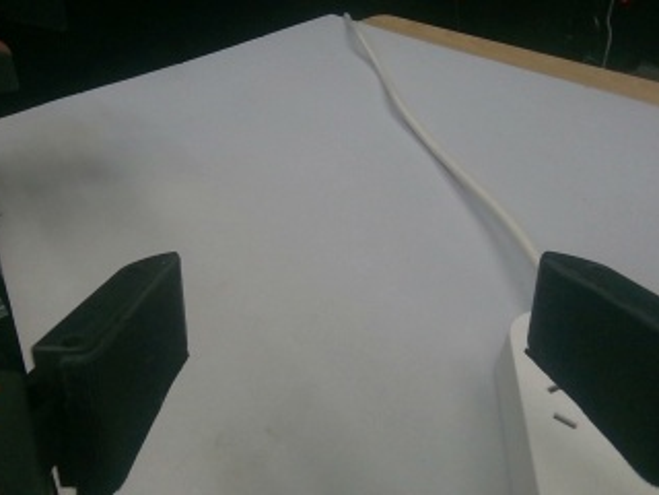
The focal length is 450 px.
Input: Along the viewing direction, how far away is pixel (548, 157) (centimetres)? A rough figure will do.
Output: Approximately 35 cm.
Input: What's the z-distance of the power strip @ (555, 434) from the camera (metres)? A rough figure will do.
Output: Approximately 0.16 m.
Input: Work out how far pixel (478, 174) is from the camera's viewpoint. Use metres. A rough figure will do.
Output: Approximately 0.34 m.
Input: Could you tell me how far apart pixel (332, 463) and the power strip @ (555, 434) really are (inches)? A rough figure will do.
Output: Approximately 3 in.
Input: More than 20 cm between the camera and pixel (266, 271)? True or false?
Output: True.
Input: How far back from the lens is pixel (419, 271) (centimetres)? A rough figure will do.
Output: Approximately 27 cm.
